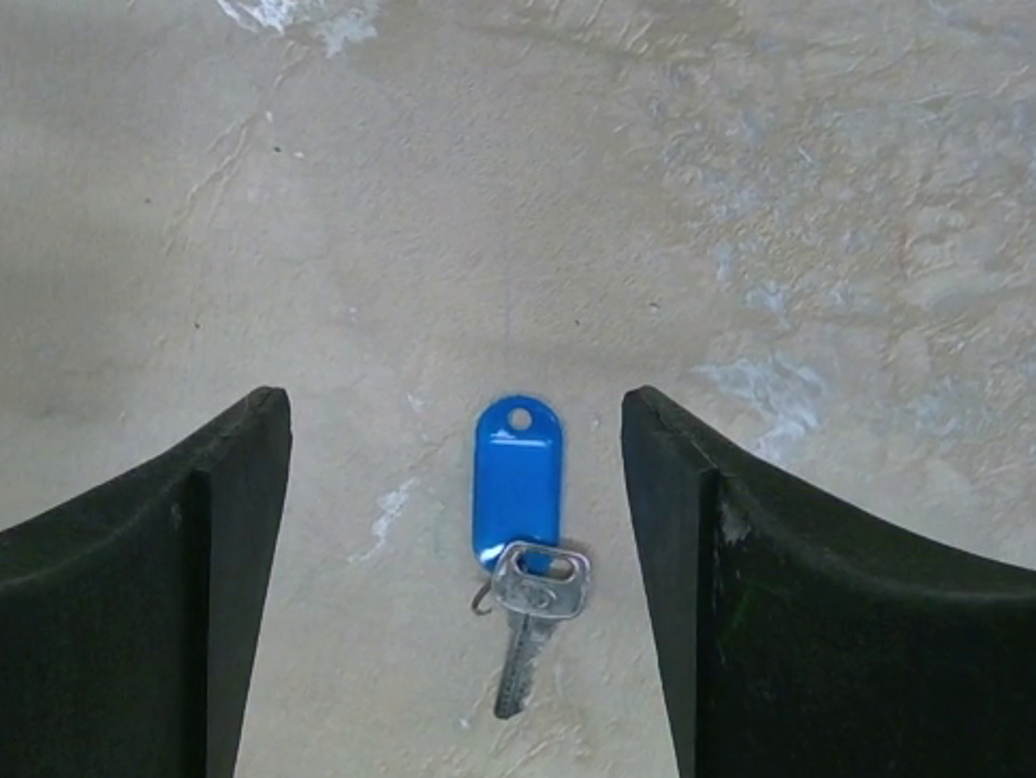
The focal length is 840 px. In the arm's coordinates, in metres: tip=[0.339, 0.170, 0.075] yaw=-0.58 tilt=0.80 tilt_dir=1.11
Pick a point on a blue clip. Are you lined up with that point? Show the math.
Blue clip: pixel (520, 434)
Spot straight below the gripper: (489, 354)
Gap right in the picture ≈ 0.007 m
Gap up in the picture ≈ -0.020 m
Picture right, in the arm's axes = (cos(yaw), sin(yaw)) = (cos(-0.58), sin(-0.58)) = (0.836, -0.548)
Picture up, in the arm's axes = (-sin(yaw), cos(yaw)) = (0.548, 0.836)
Move = gap right × picture right + gap up × picture up = 0.007 × (0.836, -0.548) + (-0.020) × (0.548, 0.836) = (-0.005, -0.021) m
New position = tip + move = (0.339, 0.170) + (-0.005, -0.021) = (0.334, 0.149) m
Distance to move = √((-0.005)² + (-0.021)²) = 0.022 m
Lined up (within 0.02 m)? 0.022 ≥ 0.02, so no
